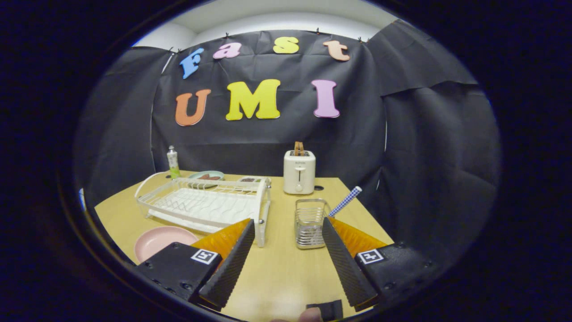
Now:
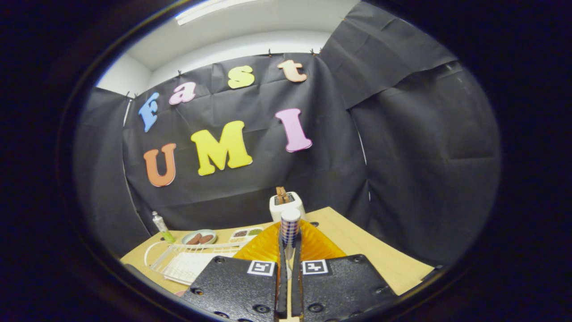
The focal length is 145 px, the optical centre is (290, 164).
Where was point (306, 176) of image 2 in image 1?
[326, 144]
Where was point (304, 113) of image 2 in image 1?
[339, 88]
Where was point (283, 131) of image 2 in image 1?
[315, 97]
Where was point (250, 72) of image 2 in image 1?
[296, 43]
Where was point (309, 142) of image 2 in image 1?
[337, 113]
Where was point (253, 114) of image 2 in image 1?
[291, 77]
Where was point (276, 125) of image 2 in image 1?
[310, 91]
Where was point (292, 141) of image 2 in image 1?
[321, 107]
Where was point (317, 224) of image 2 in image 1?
[321, 189]
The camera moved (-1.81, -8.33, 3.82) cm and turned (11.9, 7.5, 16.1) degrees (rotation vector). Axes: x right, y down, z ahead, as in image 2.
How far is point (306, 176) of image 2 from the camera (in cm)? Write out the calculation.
Same point in image 1: (326, 144)
Lens distortion: small
Without the rotation = (326, 144) rotated by (-11.9, -7.5, -16.1) degrees = (304, 168)
Parallax in y = 168 - 176 = -8 px, too small to triangulate
Depth by eye: about 84.1 cm
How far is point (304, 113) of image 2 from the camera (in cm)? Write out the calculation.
Same point in image 1: (339, 88)
Lens distortion: too large to triangulate
Depth by eye: about 83.5 cm
